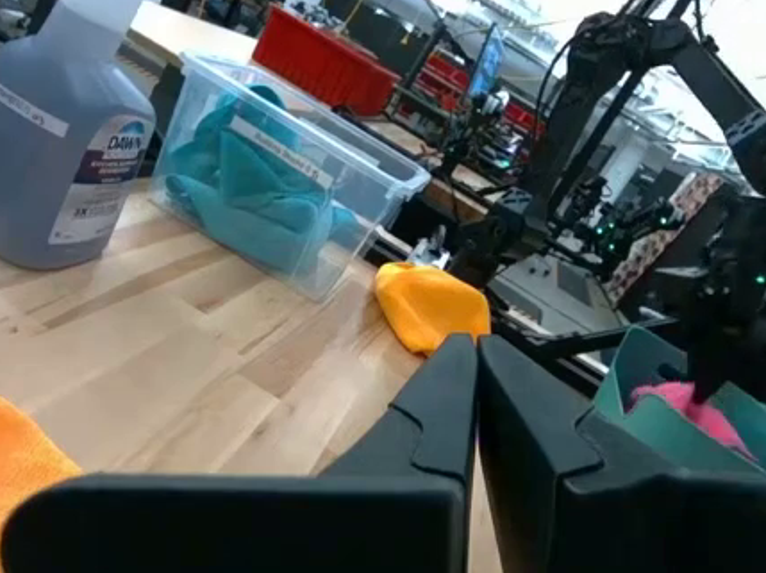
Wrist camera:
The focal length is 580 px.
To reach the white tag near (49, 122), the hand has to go left.
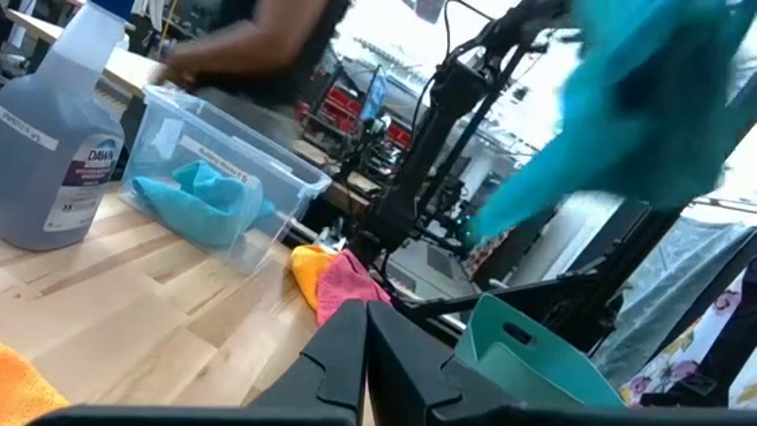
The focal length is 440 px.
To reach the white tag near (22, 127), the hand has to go left.
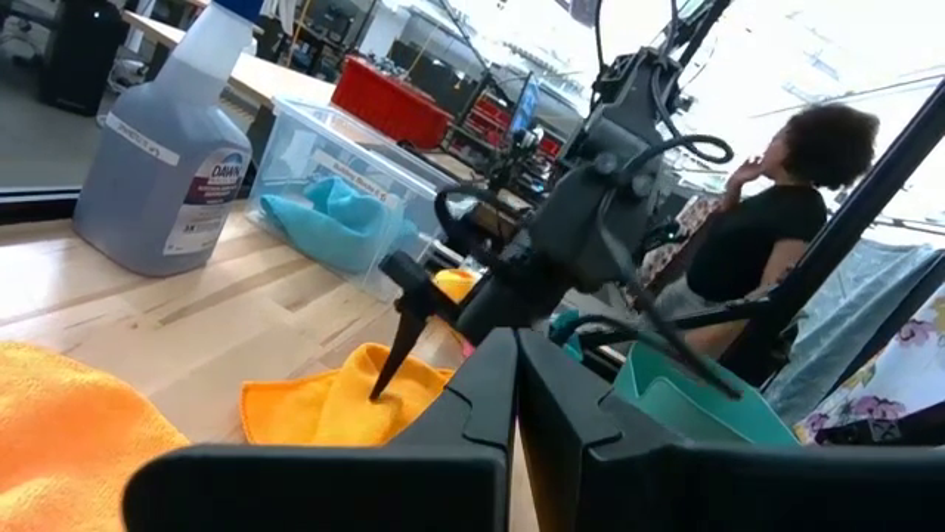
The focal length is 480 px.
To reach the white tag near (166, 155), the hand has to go left.
